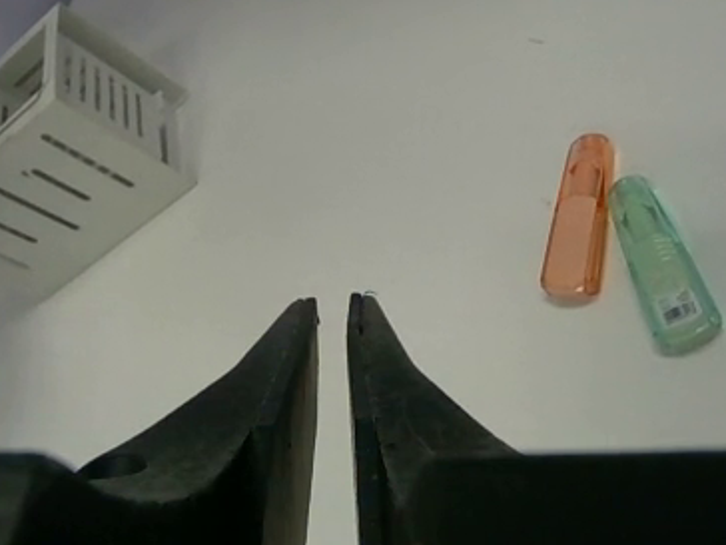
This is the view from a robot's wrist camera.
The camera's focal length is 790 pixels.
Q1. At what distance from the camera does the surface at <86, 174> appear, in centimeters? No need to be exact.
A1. 56 centimeters.

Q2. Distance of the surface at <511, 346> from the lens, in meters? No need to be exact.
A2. 0.38 meters.

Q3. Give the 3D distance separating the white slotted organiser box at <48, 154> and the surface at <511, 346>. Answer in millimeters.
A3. 351 millimeters.

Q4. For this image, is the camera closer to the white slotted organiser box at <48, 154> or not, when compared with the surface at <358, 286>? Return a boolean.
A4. False

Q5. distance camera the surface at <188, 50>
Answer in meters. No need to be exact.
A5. 0.68 meters.

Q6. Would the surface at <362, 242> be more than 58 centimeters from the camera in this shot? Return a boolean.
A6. False

